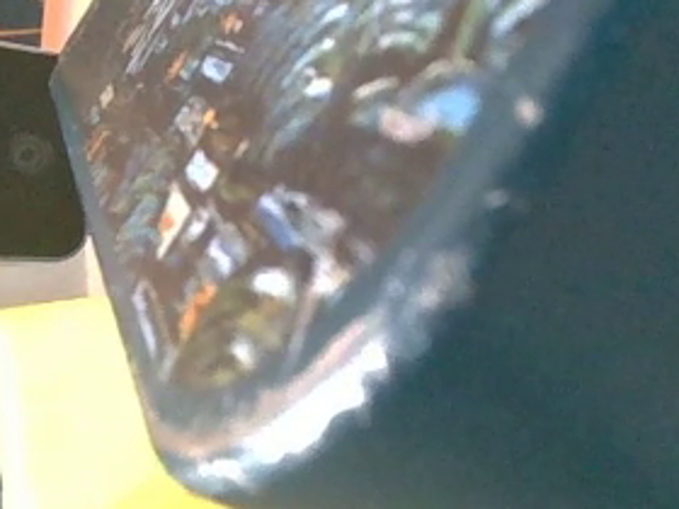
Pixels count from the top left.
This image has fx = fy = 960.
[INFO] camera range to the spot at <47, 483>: 11.2 cm
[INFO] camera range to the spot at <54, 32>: 75.8 cm
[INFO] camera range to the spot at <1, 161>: 18.3 cm
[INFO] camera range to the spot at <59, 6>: 76.2 cm
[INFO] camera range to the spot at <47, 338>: 11.9 cm
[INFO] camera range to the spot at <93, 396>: 11.5 cm
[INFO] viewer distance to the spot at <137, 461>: 11.1 cm
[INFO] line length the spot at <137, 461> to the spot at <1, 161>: 9.2 cm
